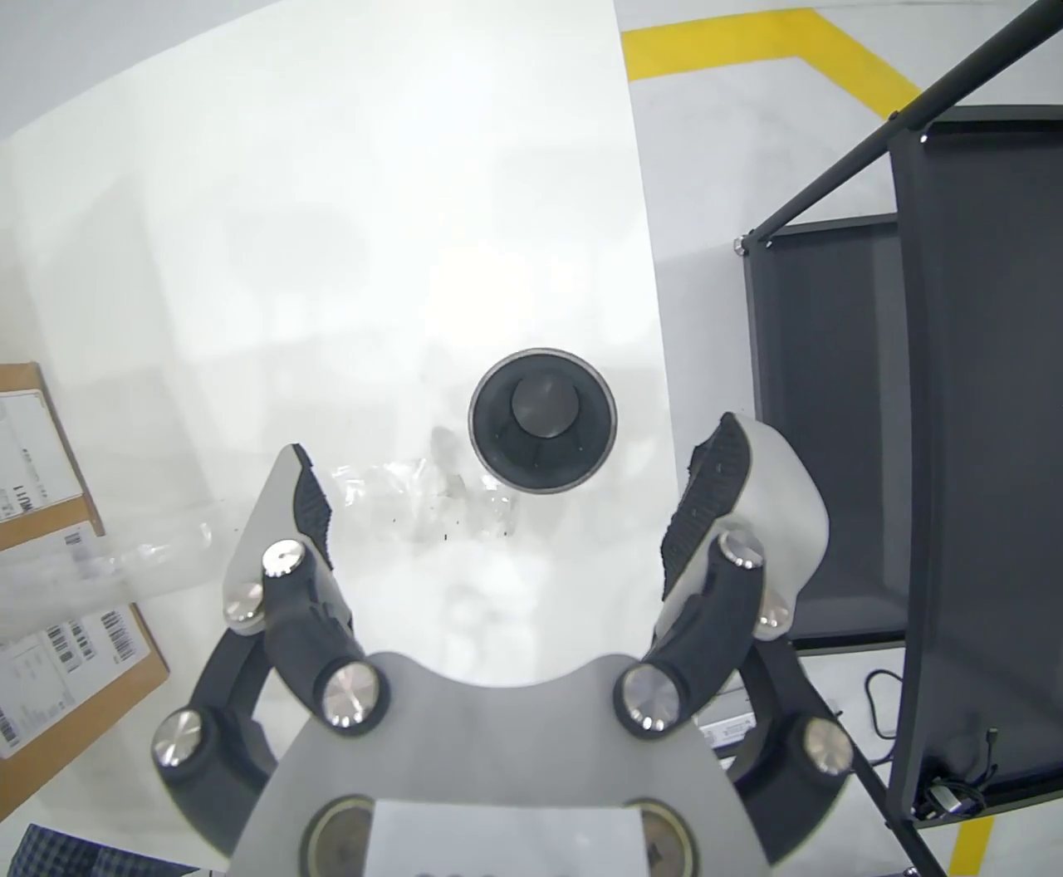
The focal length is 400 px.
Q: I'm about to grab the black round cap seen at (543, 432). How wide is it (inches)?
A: 1.9in
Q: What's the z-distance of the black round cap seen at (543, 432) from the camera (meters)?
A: 0.150m
